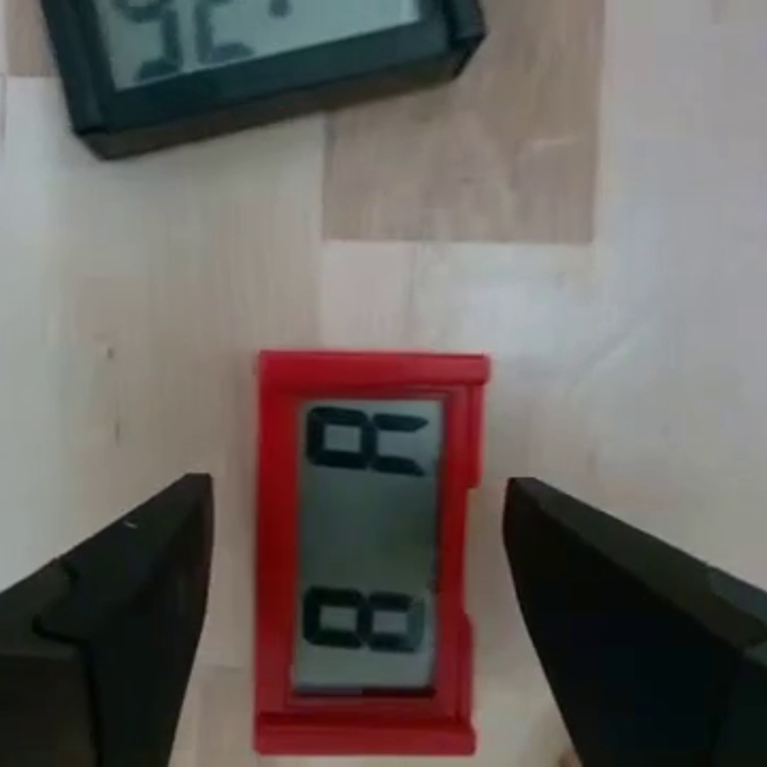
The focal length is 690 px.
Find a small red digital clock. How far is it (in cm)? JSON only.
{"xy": [373, 548], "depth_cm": 10.4}
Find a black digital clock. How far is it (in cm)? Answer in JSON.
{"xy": [250, 52], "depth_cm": 10.2}
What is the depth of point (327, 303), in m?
0.12
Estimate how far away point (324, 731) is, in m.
0.10
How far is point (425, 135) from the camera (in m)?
0.12
